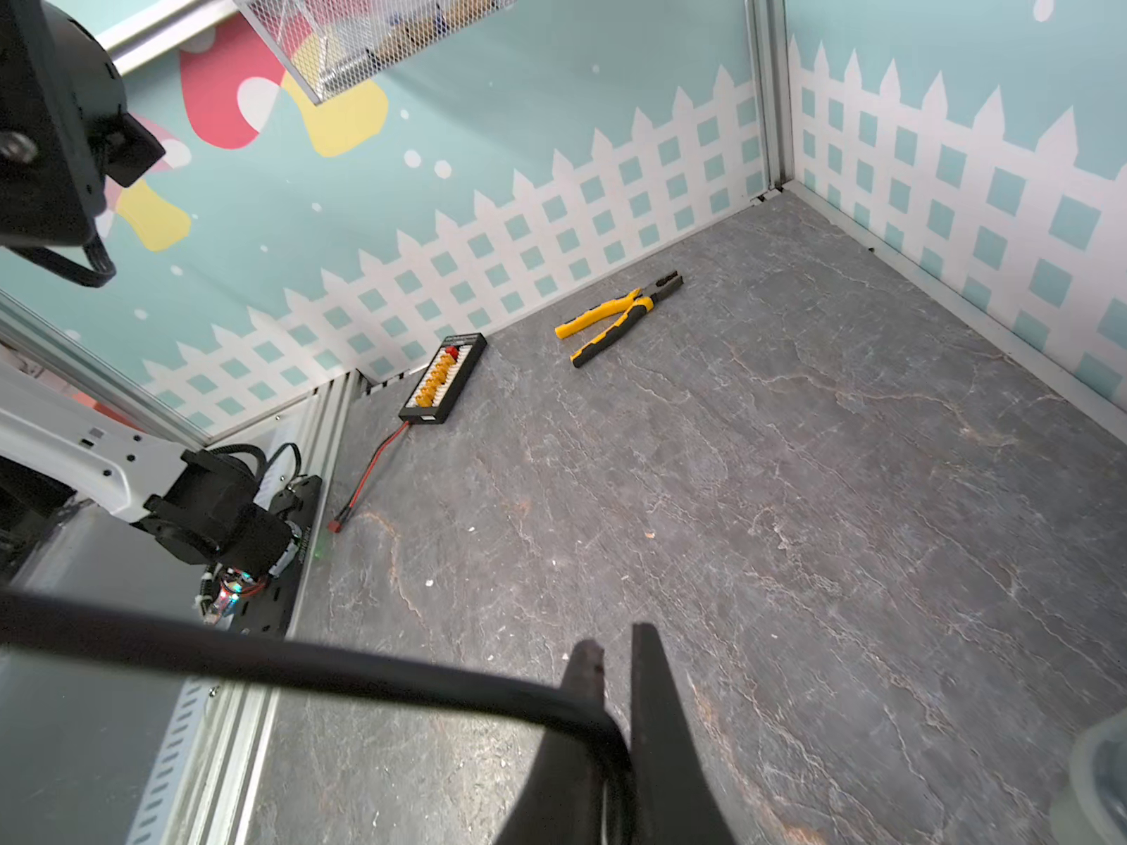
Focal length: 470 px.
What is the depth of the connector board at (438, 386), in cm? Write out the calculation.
Physical span ~ 14.2 cm
Edge pixels: (418, 422), (470, 333)
Span in pixels = sqrt((470 - 418)**2 + (422 - 333)**2) = 103 px
Depth = focal length * physical span / span in pixels = 470 * 14.2 / 103 = 64.8 cm
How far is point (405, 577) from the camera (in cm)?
47.1
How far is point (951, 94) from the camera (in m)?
0.41
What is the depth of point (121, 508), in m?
0.41
